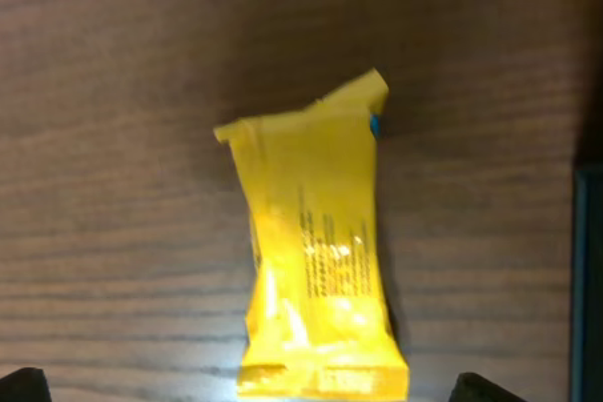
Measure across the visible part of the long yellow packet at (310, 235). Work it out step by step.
Actual size ≈ 10.8 cm
Edge pixels: (301, 110), (322, 399)
Apparent size = sqrt((322 - 301)^2 + (399 - 110)^2) = 290 px
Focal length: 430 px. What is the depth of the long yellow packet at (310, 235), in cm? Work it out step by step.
Distance from the camera = focal length * actual size / apparent size = 430 * 10.8 / 290 = 16.0 cm
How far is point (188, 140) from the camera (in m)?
0.181
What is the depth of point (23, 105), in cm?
19.3
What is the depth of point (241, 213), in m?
0.181
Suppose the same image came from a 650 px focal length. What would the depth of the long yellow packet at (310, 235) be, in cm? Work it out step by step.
Distance from the camera = focal length * actual size / apparent size = 650 * 10.8 / 290 = 24.2 cm
